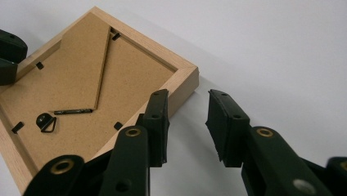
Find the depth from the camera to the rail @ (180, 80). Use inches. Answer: 4.0 in
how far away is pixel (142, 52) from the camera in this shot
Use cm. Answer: 13.3 cm
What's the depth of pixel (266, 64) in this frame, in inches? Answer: 5.7 in
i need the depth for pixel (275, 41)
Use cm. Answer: 15.5 cm
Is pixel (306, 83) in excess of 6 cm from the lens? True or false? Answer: True
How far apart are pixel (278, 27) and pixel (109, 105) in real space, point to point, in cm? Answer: 16.1 cm
